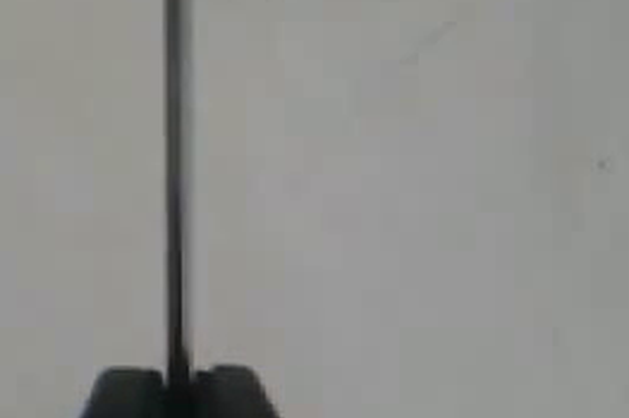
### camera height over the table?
22 centimeters

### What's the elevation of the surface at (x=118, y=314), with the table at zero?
0 centimeters

